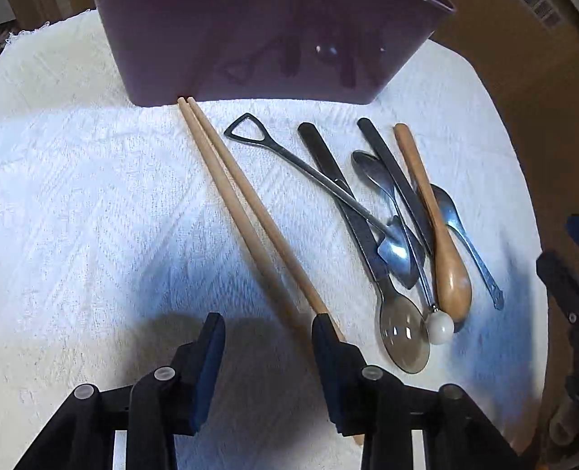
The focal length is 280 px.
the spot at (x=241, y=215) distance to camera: 5.6 inches
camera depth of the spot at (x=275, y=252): 5.7 inches
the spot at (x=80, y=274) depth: 4.5 inches
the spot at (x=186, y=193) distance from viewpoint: 5.5 inches
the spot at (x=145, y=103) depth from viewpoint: 5.6 inches
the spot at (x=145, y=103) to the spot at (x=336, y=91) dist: 4.9 inches
